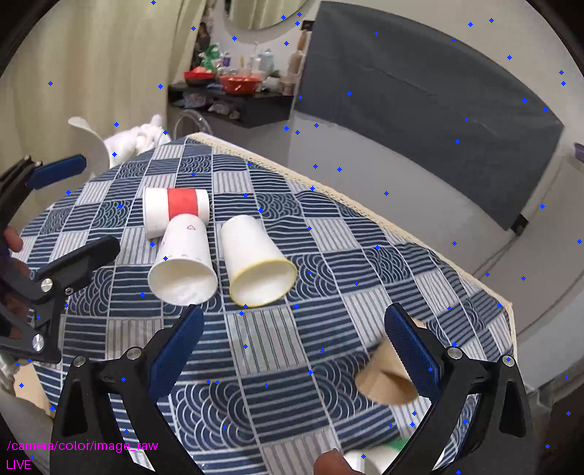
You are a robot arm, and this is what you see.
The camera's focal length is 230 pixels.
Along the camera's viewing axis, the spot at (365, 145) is 87 cm out.
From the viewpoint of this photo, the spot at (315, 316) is 25 cm away.
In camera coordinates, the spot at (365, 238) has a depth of 37 cm.
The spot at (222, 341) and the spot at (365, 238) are 28 cm apart.
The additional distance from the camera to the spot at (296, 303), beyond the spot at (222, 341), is 5 cm.
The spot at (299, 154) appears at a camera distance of 108 cm.
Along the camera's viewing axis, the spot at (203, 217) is 28 cm out.
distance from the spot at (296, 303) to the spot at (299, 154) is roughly 97 cm
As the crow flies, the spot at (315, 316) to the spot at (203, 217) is 19 cm.
